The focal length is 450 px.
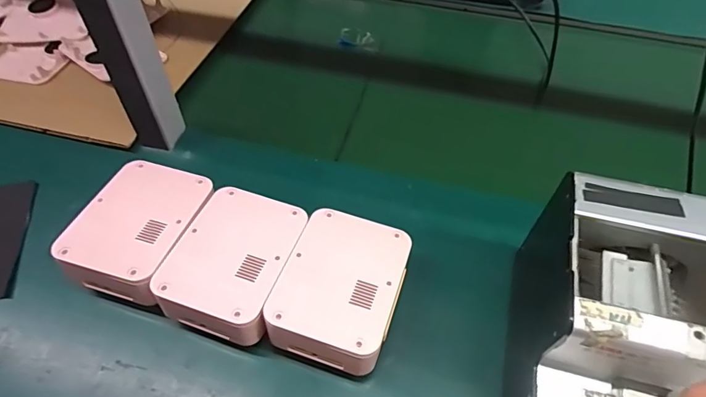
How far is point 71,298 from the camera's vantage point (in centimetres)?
41.5

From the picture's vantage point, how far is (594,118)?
0.63 meters

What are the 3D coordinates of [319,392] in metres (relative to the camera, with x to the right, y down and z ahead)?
(-0.030, 0.172, 0.402)

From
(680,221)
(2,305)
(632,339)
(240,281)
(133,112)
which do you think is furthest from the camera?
(133,112)

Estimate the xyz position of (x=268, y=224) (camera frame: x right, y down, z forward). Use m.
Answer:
(-0.077, 0.024, 0.417)

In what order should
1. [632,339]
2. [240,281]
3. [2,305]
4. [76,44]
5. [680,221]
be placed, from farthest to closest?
[76,44] → [2,305] → [240,281] → [680,221] → [632,339]

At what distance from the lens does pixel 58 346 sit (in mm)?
402

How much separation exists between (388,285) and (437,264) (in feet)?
0.32

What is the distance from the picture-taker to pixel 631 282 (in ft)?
0.99

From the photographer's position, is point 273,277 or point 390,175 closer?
point 273,277

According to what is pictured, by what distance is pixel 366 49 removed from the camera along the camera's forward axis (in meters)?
0.70

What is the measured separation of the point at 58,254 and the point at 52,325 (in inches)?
2.83

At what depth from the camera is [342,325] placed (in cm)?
35.5

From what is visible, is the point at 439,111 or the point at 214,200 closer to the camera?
the point at 214,200

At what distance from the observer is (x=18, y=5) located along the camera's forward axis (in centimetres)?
65.9

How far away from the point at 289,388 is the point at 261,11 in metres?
0.61

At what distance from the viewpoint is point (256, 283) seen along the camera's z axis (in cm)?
37.8

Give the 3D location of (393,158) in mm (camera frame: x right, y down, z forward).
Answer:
(51, -51, 576)

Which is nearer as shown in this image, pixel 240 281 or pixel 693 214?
pixel 693 214

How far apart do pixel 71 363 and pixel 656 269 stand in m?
0.47

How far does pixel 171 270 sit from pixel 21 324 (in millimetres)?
158

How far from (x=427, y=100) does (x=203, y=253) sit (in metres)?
0.39

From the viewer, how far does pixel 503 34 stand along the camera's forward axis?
2.712 ft
